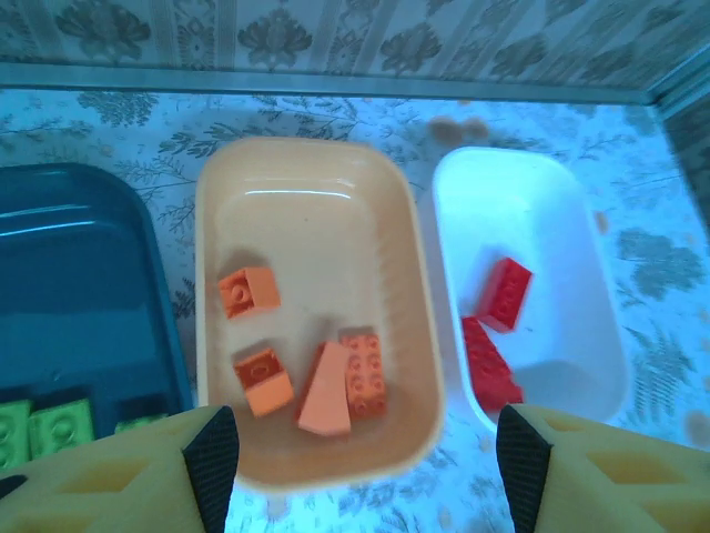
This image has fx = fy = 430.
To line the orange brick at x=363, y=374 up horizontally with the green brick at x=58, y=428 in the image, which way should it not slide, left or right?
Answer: right
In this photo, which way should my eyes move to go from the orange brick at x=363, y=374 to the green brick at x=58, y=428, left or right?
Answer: left
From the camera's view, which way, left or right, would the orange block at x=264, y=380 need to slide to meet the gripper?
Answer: right
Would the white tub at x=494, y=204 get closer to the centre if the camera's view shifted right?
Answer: yes
